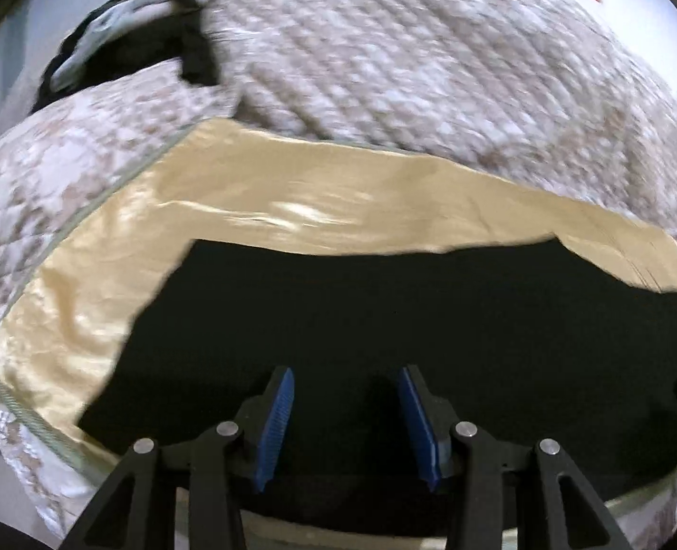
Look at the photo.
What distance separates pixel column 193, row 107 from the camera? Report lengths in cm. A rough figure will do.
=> Pixel column 193, row 107 sits about 36 centimetres away.
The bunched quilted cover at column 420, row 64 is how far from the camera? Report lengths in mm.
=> About 388 millimetres from the camera.
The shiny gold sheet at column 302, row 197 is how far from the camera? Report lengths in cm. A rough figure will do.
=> 28 centimetres, roughly.
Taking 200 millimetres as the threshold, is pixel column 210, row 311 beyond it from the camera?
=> nope
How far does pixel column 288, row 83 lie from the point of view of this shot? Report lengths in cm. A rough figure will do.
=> Its depth is about 41 centimetres.
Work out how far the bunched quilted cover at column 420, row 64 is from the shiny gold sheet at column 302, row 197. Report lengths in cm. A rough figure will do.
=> ~35 centimetres
